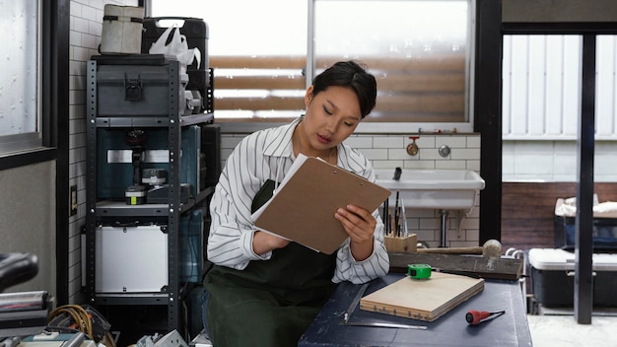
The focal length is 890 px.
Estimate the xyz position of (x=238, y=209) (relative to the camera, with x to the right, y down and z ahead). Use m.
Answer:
(-0.24, 0.12, 3.09)

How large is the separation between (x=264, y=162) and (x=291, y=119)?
316 centimetres

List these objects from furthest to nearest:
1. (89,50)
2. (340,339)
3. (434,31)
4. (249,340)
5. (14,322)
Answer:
(434,31)
(89,50)
(249,340)
(340,339)
(14,322)

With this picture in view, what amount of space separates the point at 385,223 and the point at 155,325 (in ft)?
6.05

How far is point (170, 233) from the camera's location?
4.70 meters

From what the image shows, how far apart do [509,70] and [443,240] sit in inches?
65.4

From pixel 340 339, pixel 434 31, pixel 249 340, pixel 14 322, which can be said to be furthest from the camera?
pixel 434 31

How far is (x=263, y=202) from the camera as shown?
3.13 m

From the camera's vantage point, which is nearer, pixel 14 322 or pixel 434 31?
pixel 14 322

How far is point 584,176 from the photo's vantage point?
669 cm

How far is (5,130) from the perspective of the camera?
403cm

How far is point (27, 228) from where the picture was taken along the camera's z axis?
4094 mm

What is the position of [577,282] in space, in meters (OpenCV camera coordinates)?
(2.04, 0.83, 6.75)

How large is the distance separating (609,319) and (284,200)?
4740 millimetres

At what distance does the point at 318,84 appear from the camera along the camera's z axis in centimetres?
313

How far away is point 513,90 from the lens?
22.6 feet

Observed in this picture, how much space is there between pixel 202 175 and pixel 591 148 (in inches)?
118

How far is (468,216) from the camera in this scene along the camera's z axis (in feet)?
20.2

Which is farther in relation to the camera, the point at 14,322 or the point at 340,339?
the point at 340,339

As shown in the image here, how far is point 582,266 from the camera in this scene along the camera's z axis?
22.0ft

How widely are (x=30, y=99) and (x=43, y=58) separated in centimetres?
21

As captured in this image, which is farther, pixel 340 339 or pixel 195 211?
pixel 195 211

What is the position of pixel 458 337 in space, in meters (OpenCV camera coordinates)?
(0.40, 0.44, 2.37)
